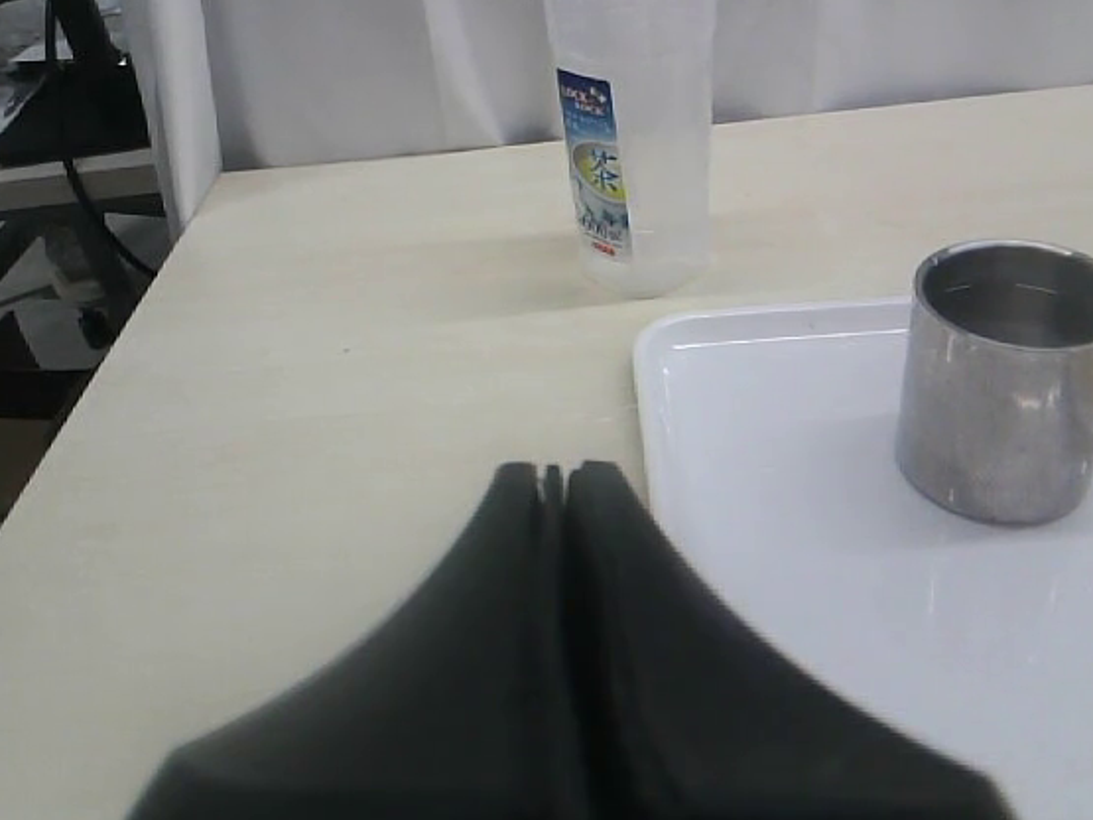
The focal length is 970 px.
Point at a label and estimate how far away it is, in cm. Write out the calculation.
Pixel: (599, 190)
Opposite edges: (583, 76), (608, 258)
Apparent span = √((608 − 583)² + (258 − 76)²) = 184 px
Physical span ≈ 9.4 cm
Distance = focal length × physical span / apparent span = 970 × 9.4 / 184 = 49.6 cm
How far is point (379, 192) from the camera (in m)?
0.642
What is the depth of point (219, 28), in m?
0.636
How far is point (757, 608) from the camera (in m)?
0.332
